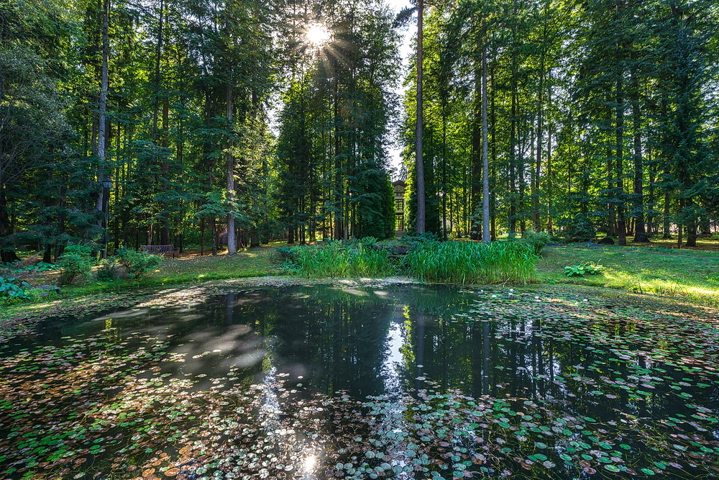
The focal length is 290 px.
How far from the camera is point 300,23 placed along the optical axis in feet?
53.8

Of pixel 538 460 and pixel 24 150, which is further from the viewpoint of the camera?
pixel 24 150

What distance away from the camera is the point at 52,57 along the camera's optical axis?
10070 mm

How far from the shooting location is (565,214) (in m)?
16.2

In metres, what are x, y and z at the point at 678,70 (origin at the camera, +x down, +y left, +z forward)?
(-7.08, -13.36, 12.17)

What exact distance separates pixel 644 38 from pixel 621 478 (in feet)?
63.0

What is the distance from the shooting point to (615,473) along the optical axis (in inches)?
68.8

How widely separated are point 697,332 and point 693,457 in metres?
3.72

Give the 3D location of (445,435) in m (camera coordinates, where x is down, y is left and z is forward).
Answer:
(1.44, -0.64, 2.15)

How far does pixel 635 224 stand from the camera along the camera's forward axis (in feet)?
48.8

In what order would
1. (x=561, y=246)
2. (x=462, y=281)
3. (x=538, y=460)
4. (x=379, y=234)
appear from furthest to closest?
1. (x=379, y=234)
2. (x=561, y=246)
3. (x=462, y=281)
4. (x=538, y=460)

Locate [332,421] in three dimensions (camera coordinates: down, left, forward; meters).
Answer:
(1.46, 0.22, 2.34)

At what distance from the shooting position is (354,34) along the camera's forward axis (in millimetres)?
16281

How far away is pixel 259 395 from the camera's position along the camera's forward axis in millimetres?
2756

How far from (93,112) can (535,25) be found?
69.5 feet

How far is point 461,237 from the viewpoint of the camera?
2472 cm

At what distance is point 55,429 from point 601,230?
900 inches

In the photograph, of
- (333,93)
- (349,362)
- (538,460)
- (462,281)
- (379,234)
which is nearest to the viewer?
(538,460)

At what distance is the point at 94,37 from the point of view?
13141mm

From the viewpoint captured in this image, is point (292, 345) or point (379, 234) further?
point (379, 234)

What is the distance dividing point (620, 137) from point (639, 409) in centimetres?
1684

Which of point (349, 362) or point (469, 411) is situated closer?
point (469, 411)

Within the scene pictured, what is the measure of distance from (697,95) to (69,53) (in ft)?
84.1
